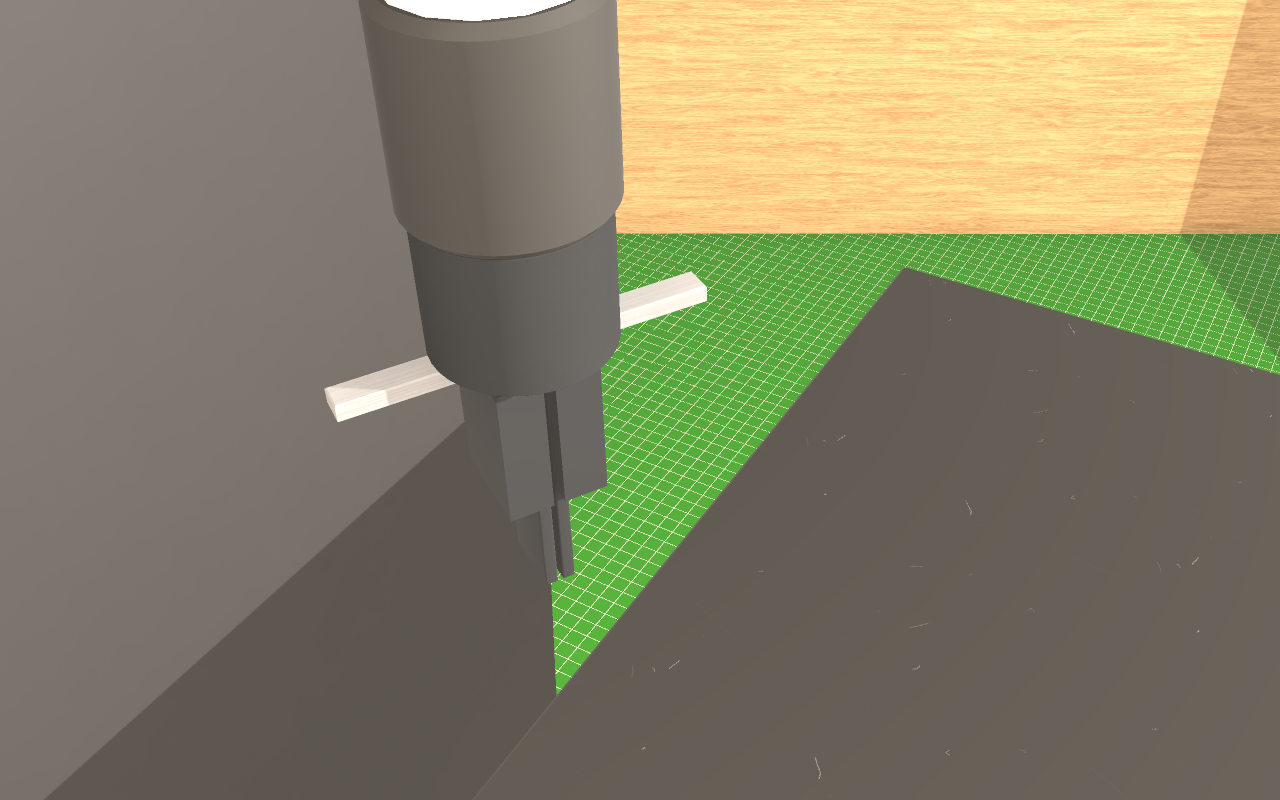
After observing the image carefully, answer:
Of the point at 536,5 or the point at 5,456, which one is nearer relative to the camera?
the point at 536,5

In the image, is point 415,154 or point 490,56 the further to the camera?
point 415,154

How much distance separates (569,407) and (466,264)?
2.58 inches

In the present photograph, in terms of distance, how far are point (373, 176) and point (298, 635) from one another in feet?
1.15

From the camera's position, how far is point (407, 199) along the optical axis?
33.6 centimetres

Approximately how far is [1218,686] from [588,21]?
49.4cm

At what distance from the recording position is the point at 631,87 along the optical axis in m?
2.46

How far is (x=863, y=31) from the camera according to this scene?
2399 mm

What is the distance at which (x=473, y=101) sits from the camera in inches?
12.09

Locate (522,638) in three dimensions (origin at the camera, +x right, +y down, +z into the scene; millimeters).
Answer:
(-119, 241, 1354)

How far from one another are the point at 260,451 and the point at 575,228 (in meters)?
0.61

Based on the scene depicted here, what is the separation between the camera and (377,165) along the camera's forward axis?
0.91m

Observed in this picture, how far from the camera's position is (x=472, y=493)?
117.0 centimetres

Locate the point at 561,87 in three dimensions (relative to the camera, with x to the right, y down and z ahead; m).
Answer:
(-0.018, -0.072, 0.311)

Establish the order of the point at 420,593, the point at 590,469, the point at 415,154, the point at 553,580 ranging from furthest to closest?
the point at 420,593 → the point at 553,580 → the point at 590,469 → the point at 415,154

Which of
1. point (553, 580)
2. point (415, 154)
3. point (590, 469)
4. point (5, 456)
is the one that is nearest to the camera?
point (415, 154)

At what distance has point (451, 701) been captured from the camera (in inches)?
49.60

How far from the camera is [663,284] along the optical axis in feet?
1.33

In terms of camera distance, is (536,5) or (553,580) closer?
(536,5)

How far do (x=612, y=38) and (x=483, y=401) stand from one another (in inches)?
4.59

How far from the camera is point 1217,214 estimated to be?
263.3 centimetres

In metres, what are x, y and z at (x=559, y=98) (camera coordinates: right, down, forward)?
(-0.019, -0.070, 0.312)

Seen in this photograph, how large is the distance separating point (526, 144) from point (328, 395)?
0.10 meters
